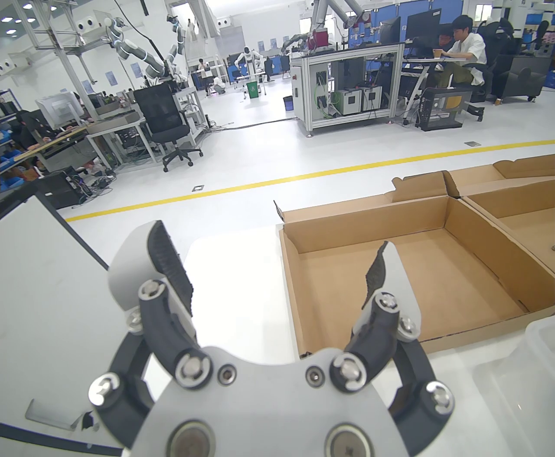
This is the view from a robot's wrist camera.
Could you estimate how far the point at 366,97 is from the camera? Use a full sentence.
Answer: The distance from the camera to the point at 366,97 is 269.3 cm.
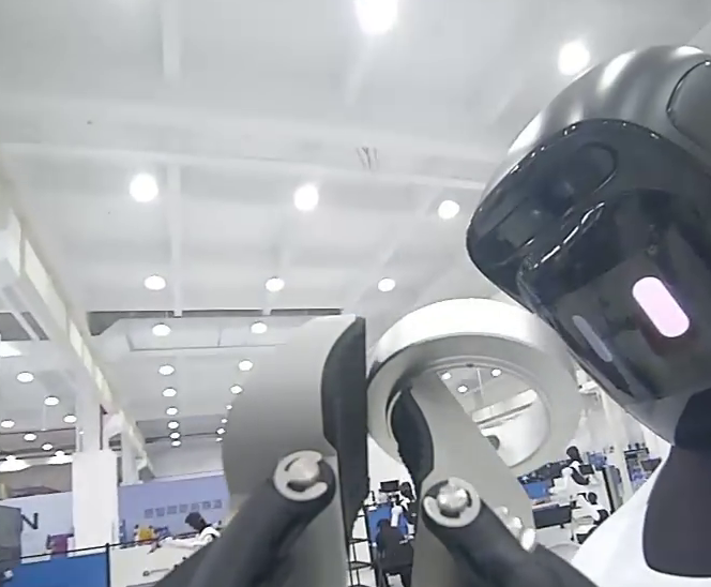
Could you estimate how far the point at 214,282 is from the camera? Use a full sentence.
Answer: The distance from the camera to the point at 214,282 is 786.0 cm.
